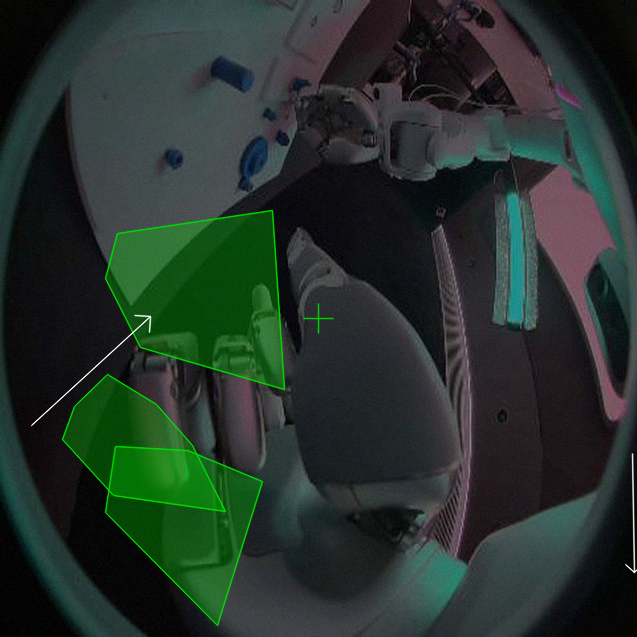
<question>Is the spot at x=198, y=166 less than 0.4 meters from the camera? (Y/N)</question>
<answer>Y</answer>
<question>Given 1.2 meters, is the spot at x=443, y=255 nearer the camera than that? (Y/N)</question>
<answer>N</answer>
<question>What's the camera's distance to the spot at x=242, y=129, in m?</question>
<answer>approximately 0.18 meters</answer>
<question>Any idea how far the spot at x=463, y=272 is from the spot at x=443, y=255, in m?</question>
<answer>approximately 0.51 meters</answer>
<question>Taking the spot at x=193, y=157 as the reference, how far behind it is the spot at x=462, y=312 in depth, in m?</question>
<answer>approximately 1.42 meters</answer>
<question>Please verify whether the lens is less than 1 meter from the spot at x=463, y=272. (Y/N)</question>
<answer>N</answer>
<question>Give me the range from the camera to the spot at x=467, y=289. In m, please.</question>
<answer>approximately 1.60 meters</answer>
